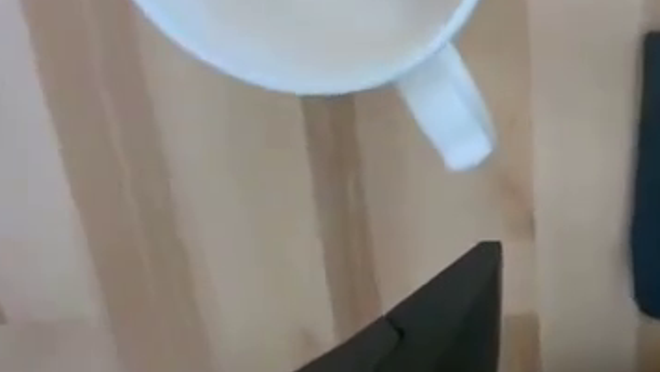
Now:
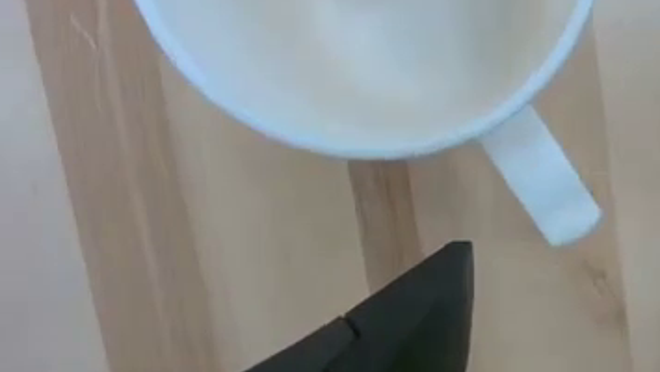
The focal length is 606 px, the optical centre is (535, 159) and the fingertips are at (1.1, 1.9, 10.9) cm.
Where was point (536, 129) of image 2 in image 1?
[448, 70]
